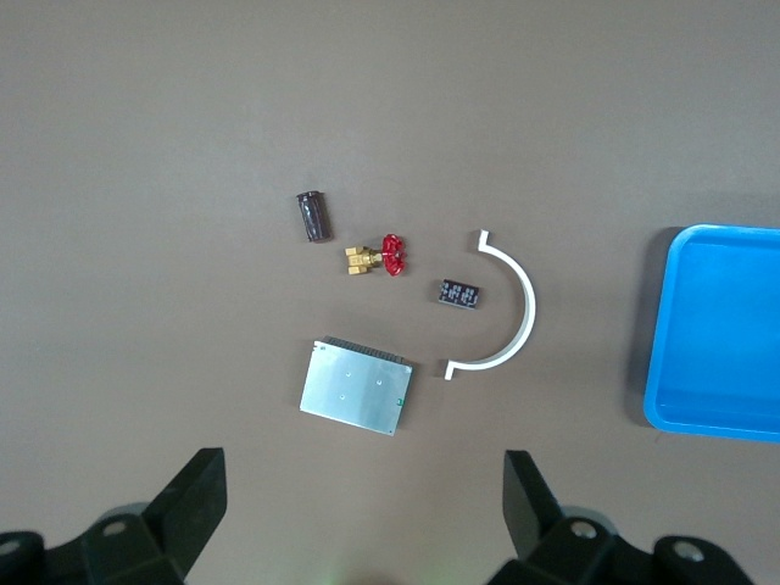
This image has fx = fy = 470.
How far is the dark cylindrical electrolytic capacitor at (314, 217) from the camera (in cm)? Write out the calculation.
Physical span ≈ 6.4 cm
Edge pixels: (309, 191), (319, 241)
Apparent span = √((319 − 309)² + (241 − 191)²) = 51 px
Depth = focal length × physical span / apparent span = 470 × 6.4 / 51 = 59.0 cm
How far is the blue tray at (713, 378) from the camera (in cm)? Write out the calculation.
Physical span ≈ 26.2 cm
Edge pixels: (711, 435), (723, 226)
Apparent span = √((723 − 711)² + (435 − 226)²) = 209 px
Depth = focal length × physical span / apparent span = 470 × 26.2 / 209 = 58.9 cm
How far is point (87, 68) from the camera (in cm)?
61.3
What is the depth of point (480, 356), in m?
0.631
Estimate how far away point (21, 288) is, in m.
0.667
